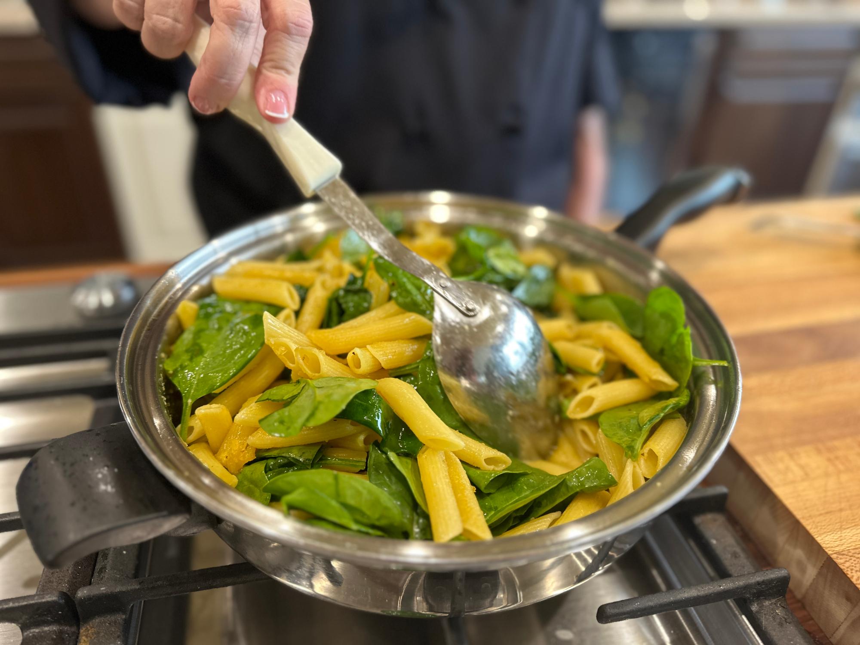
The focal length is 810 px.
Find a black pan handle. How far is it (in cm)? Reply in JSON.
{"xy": [98, 497], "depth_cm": 28.1}
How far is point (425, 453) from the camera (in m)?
0.33
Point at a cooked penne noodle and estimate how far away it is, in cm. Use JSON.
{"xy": [371, 333], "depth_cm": 36.1}
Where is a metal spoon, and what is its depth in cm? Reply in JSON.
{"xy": [462, 313], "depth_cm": 35.6}
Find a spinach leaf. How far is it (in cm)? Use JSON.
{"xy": [214, 348], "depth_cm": 35.6}
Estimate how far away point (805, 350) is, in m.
0.46
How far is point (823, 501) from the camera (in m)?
0.36
